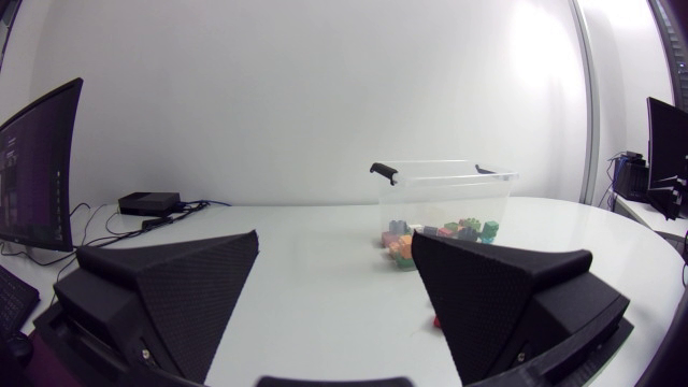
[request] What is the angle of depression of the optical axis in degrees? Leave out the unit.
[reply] 15
